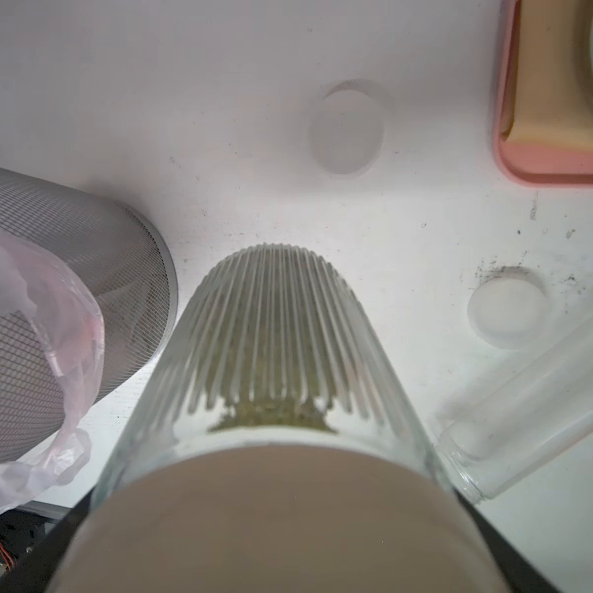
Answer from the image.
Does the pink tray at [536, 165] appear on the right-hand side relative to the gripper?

yes

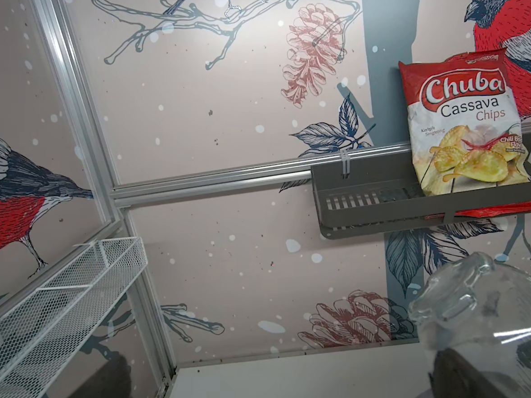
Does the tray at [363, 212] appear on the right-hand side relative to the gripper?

yes

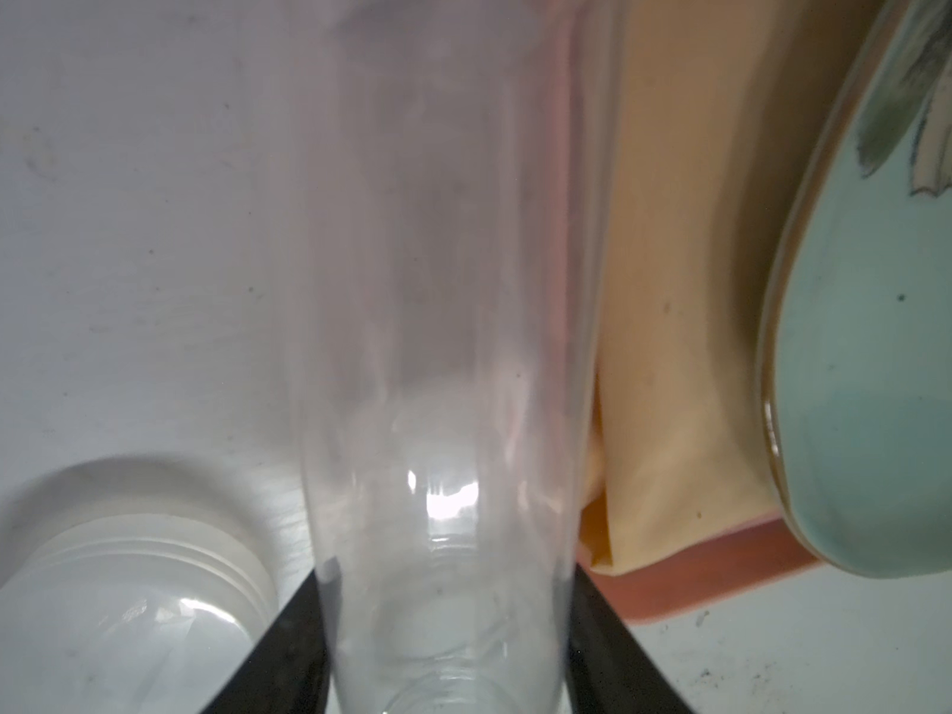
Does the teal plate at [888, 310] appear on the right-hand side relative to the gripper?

yes

